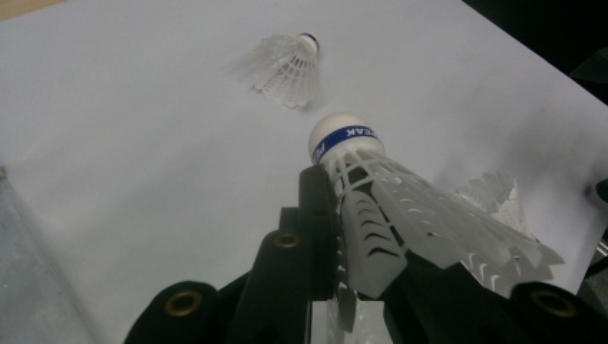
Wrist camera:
For the white shuttlecock at pixel (286, 72), the width is 6.3 cm.
